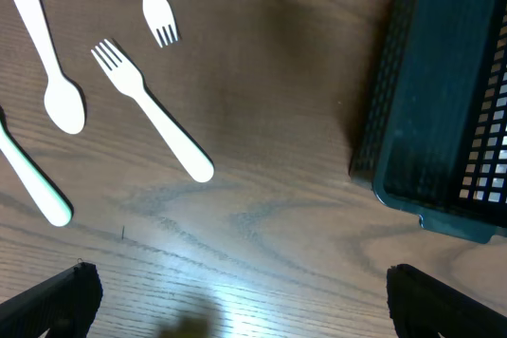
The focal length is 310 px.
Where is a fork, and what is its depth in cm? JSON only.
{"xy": [121, 71], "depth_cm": 29.2}
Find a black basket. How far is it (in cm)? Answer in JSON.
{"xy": [446, 158], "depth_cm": 30.3}
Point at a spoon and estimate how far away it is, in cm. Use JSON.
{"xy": [63, 100], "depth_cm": 29.0}
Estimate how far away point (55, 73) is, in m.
0.291
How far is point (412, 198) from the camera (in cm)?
30.2
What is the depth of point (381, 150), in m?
0.220
